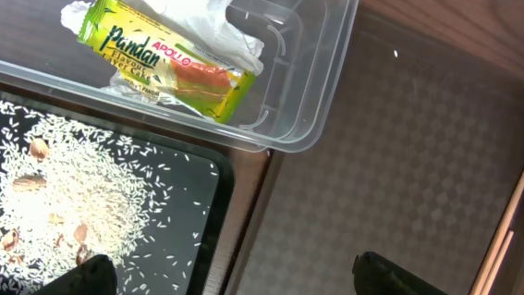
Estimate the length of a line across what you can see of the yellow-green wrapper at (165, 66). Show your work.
Physical size: about 13.3 cm
Edges: (84, 21), (237, 106)
Size in pixels = sqrt((237 - 84)^2 + (106 - 21)^2) = 175 px
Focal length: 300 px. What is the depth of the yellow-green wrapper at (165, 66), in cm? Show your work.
Depth = focal length * physical size / size in pixels = 300 * 13.3 / 175 = 22.8 cm
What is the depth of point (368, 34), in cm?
30.2
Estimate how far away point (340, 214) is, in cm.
30.7
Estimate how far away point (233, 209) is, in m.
0.29
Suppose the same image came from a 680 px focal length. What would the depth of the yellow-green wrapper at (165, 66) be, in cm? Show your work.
Depth = focal length * physical size / size in pixels = 680 * 13.3 / 175 = 51.7 cm
